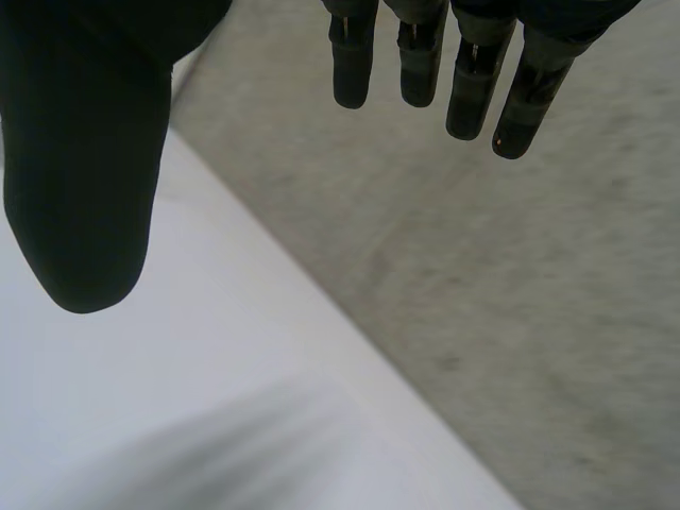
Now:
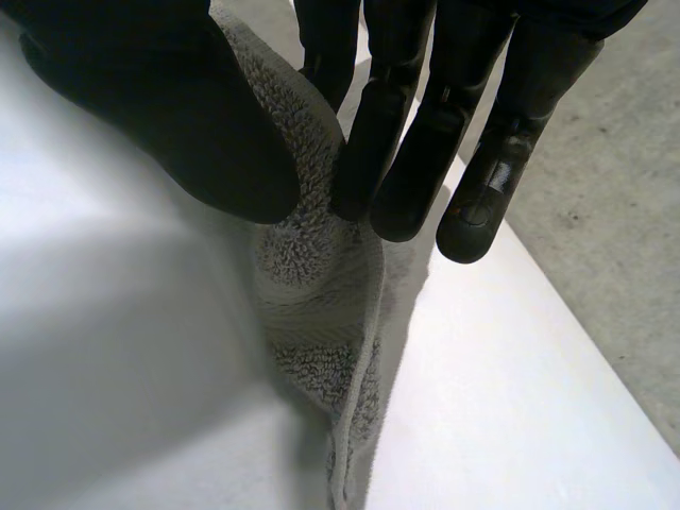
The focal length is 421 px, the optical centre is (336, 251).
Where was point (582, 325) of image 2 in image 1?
[484, 464]
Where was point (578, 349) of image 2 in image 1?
[481, 496]
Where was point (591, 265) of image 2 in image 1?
[476, 403]
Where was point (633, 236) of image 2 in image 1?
[503, 372]
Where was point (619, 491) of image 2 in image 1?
out of view
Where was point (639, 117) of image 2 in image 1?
[479, 268]
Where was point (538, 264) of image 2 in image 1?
[431, 408]
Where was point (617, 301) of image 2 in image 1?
[506, 435]
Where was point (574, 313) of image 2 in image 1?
[474, 453]
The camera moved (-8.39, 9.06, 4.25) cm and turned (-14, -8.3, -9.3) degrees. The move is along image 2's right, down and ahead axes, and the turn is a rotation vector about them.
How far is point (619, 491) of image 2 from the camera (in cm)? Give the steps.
Match in image 1: out of view, so can't triangulate
Depth ≈ 42.2 cm
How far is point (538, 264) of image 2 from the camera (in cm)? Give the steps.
Match in image 1: (431, 408)
Lens distortion: small
Corrected for the turn = (431, 408) rotated by (14, 8.3, 9.3) degrees = (471, 320)
Parallax in x = 471 − 538 = -67 px
Pixels from centre = 471 − 336 = 135 px
Depth = (focal length × move right − pixels from centre × move ahead) / parallax = (421 × (-8.39) − 135 × 4.25) / (-67) = (-3532.19 − 573.75) / (-67) = -4105.94 / (-67) = 61.3 cm
